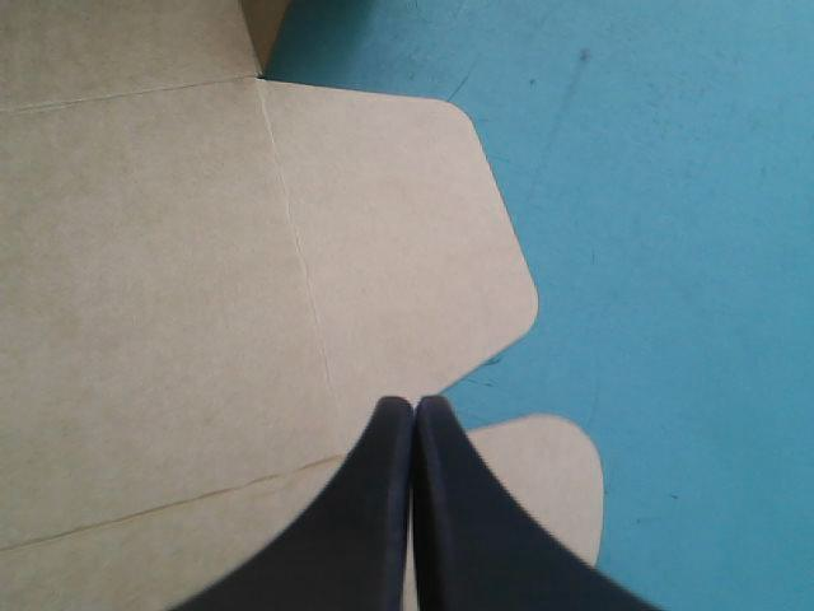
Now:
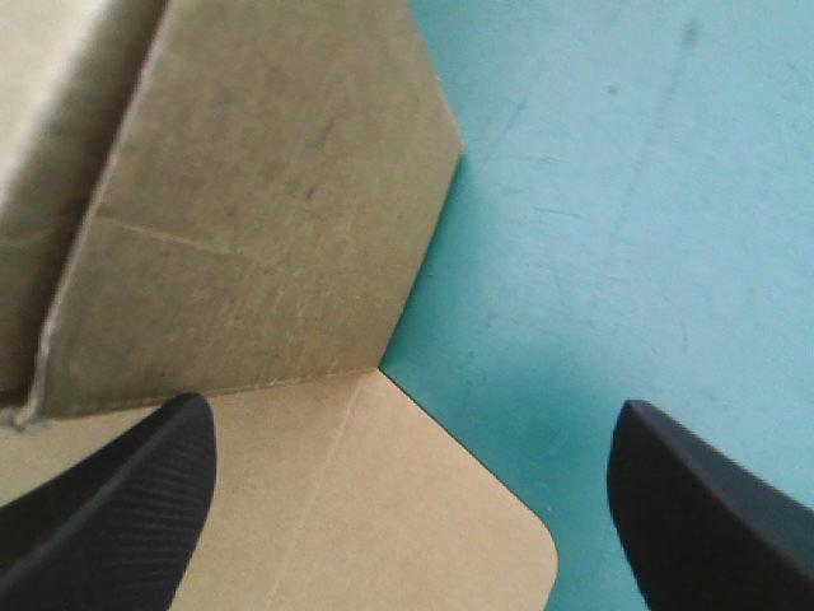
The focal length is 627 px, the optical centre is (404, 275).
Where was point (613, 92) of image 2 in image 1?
[532, 83]
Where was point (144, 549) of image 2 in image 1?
on the gripper
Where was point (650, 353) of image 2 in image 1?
[568, 262]
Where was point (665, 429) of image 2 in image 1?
on the gripper
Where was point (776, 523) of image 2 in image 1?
on the gripper
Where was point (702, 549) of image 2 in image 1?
on the gripper
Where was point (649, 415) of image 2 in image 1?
on the gripper
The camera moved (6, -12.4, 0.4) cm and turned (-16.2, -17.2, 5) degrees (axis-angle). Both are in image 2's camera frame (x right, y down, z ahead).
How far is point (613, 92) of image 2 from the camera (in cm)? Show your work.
In image 1: (532, 83)
Lens distortion: small
Without the rotation = (532, 83) rotated by (16.2, 17.2, -5) degrees = (756, -202)
Parallax in y = -202 - 92 = -294 px
Pixels from centre = -202 - 275 = -477 px
Depth = (focal length × move down - pixels from centre × move ahead) / parallax = (627 × (-12.4) - (-477) × 0.4) / (-294) = (-7774.8 - (-190.8)) / (-294) = -7584 / (-294) = 25.8 cm
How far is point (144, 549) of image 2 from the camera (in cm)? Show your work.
In image 1: it moves with the camera, so can't triangulate
Depth ≈ 9.4 cm
